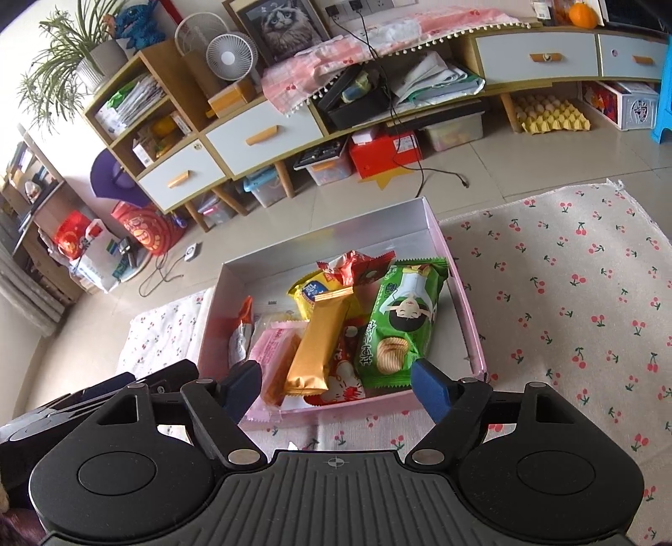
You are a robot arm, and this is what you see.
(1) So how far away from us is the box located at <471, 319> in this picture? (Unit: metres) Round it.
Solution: 0.21 m.
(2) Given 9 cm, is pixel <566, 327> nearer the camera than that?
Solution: No.
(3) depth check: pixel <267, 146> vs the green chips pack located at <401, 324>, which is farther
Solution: Pixel <267, 146>.
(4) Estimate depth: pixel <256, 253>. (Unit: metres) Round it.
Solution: 0.36 m.
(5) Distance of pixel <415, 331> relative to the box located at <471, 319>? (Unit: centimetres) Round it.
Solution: 4 cm.
